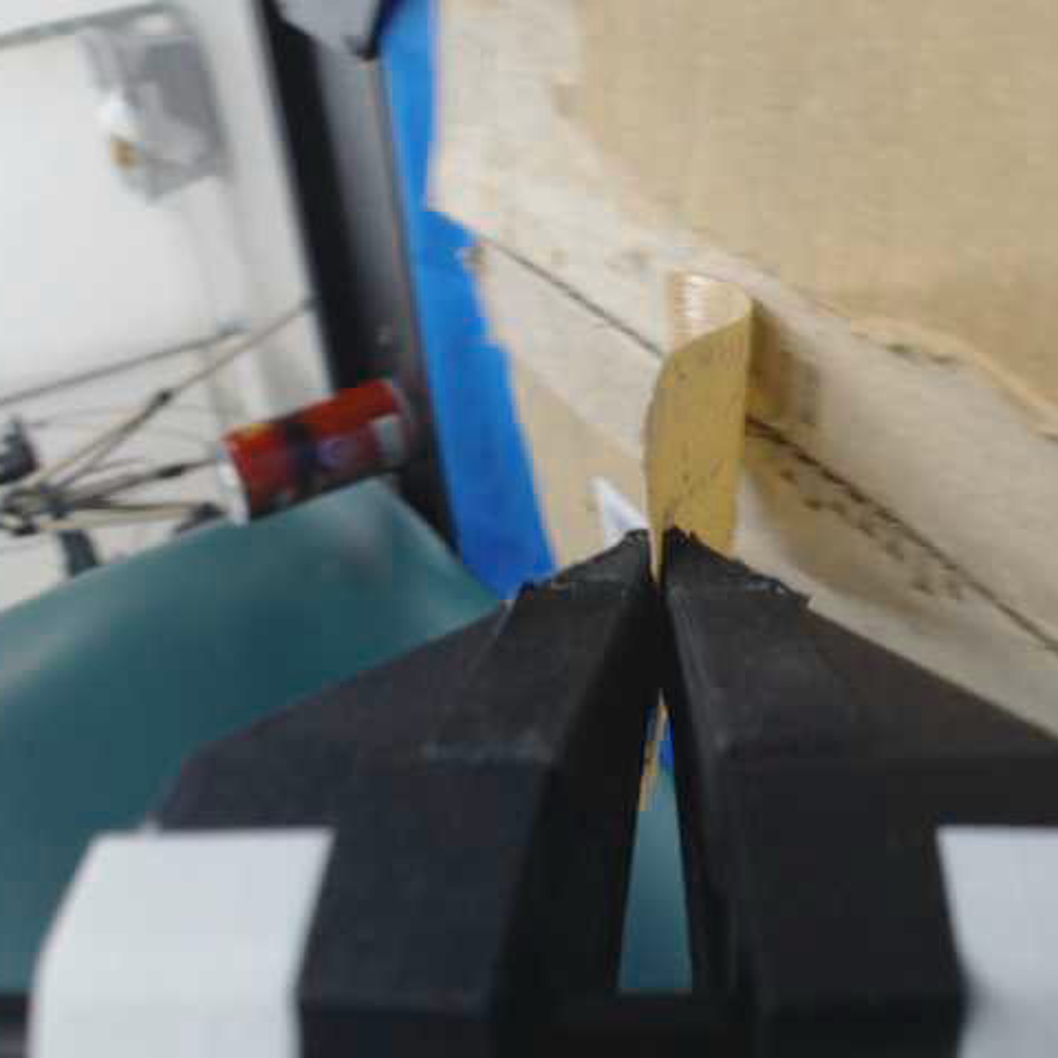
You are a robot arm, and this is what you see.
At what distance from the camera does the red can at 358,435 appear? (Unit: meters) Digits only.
0.812

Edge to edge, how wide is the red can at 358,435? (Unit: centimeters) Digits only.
5.0

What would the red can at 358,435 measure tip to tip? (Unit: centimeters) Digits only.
11.1

